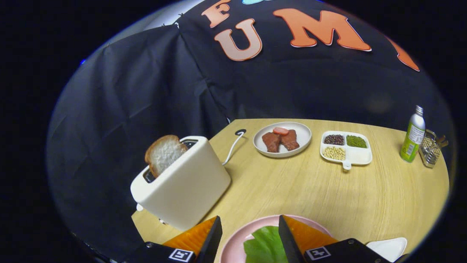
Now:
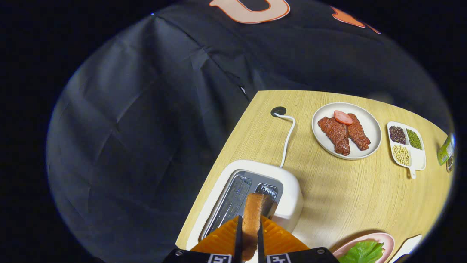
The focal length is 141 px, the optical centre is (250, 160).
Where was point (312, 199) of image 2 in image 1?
[236, 187]
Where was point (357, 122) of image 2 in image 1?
[293, 133]
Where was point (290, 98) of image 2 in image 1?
[253, 124]
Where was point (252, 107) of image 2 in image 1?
[224, 130]
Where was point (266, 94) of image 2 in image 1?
[238, 121]
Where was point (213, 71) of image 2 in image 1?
[207, 100]
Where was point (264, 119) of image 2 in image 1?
[228, 137]
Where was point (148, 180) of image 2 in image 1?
[133, 170]
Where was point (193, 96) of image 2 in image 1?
[188, 117]
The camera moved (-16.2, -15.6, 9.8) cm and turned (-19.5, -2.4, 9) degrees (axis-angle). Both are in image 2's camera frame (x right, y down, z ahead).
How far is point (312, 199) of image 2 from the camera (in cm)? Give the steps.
Same point in image 1: (236, 187)
Lens distortion: too large to triangulate
Depth by eye ~ 29.8 cm
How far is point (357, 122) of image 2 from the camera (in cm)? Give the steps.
Same point in image 1: (293, 133)
Lens distortion: too large to triangulate
Depth by eye ~ 30.1 cm
